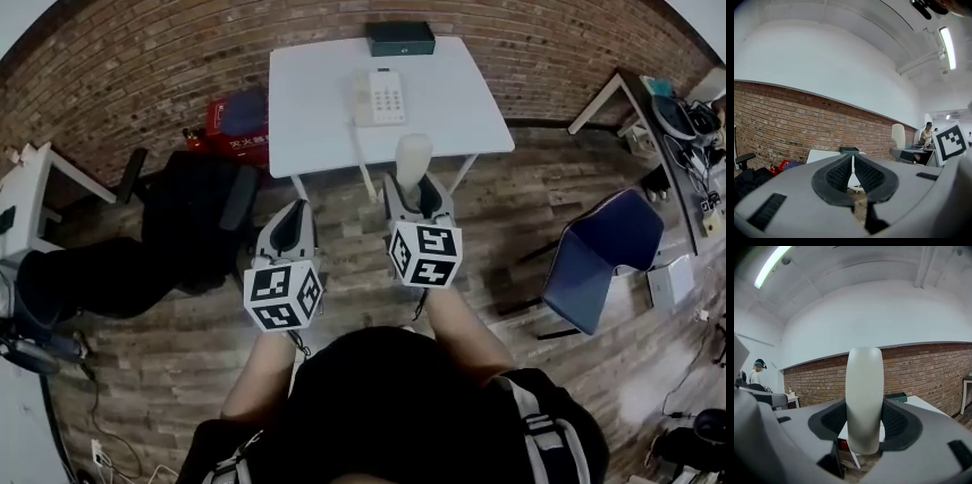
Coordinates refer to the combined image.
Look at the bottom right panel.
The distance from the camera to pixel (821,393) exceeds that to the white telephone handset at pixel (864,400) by 1062 mm.
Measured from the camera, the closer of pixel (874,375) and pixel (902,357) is pixel (874,375).
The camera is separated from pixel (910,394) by 703 mm.
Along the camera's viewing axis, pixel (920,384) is 670 mm out.
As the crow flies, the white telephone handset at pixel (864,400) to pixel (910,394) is 1015 mm.
